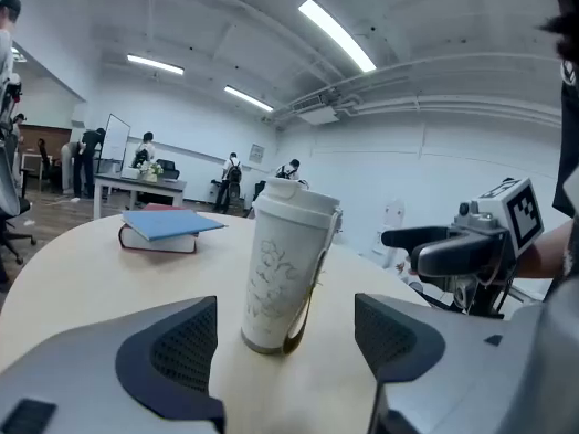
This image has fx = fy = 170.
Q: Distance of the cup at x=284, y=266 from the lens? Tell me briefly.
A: Relative to the camera, the cup at x=284, y=266 sits at a depth of 14.5 cm.
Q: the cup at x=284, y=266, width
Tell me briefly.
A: The cup at x=284, y=266 is roughly 6.8 cm across.
